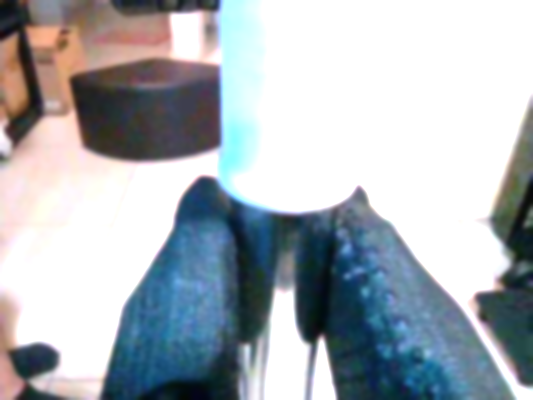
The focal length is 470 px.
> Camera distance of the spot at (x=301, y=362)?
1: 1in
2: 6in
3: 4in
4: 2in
3
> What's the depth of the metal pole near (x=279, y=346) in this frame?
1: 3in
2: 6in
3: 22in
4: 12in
1
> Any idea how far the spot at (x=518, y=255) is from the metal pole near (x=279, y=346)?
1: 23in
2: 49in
2
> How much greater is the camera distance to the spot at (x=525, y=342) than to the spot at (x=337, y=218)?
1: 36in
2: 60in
1
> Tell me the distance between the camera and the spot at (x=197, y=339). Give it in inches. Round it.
2in
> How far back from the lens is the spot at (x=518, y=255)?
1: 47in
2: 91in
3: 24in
1
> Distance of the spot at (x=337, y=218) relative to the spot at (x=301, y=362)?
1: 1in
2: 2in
1
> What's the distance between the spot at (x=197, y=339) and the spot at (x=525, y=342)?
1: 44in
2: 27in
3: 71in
1
